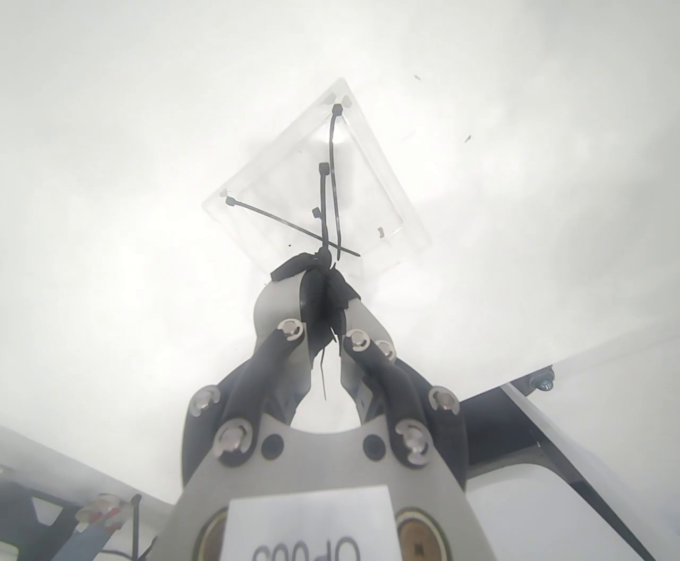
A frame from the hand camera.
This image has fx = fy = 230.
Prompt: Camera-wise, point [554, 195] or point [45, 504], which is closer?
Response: point [554, 195]

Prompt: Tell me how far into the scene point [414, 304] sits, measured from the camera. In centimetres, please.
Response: 20

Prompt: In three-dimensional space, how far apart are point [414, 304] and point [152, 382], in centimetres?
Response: 27

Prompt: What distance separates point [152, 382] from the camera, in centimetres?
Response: 24

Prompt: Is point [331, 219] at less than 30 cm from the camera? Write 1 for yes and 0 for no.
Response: 1

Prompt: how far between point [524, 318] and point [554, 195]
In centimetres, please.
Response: 10

